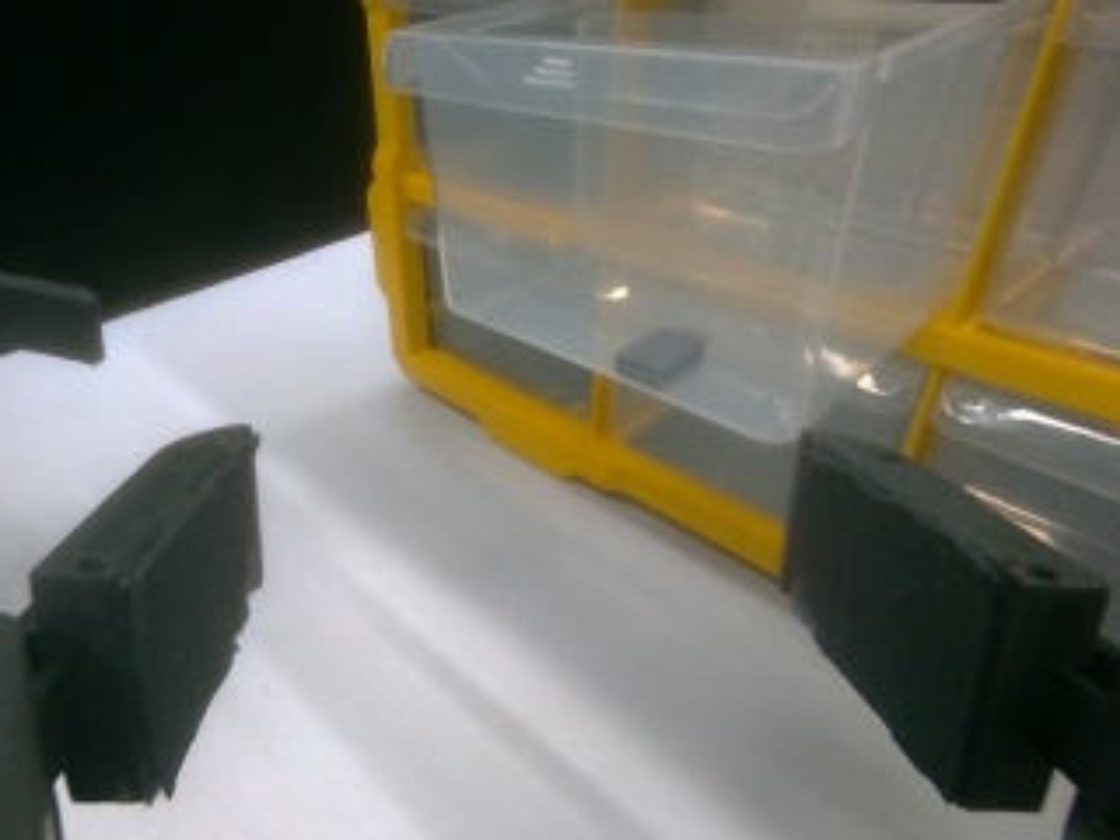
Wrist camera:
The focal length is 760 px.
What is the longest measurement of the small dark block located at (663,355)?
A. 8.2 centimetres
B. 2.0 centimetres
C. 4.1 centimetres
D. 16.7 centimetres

B. 2.0 centimetres

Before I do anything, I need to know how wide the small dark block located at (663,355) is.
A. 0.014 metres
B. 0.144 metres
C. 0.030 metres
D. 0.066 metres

A. 0.014 metres

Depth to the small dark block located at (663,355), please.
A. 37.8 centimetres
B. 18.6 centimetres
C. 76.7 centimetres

B. 18.6 centimetres

